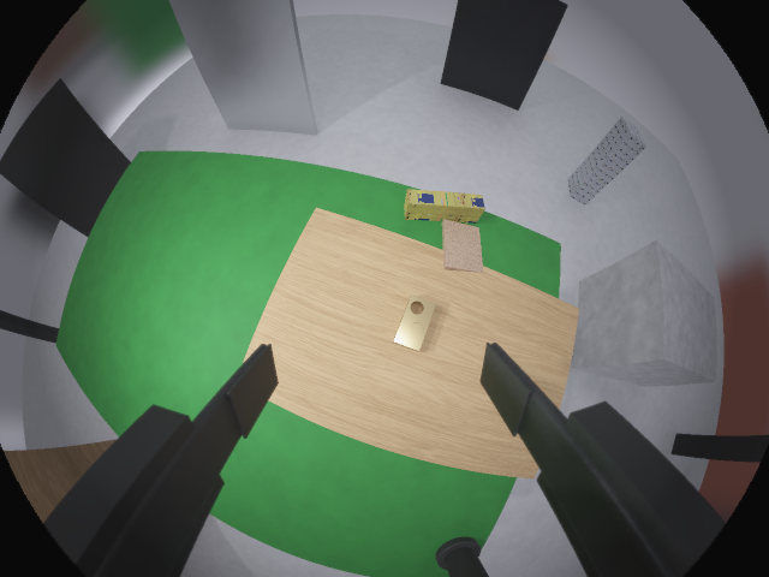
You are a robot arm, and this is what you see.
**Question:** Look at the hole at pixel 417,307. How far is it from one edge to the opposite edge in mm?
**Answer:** ~23 millimetres.

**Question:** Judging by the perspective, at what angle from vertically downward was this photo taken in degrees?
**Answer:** ~16°.

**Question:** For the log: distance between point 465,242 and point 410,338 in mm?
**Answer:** ~217 millimetres.

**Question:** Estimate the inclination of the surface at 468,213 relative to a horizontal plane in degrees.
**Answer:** ~88°.

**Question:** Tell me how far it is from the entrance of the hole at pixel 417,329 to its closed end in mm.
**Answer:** ~3 millimetres.

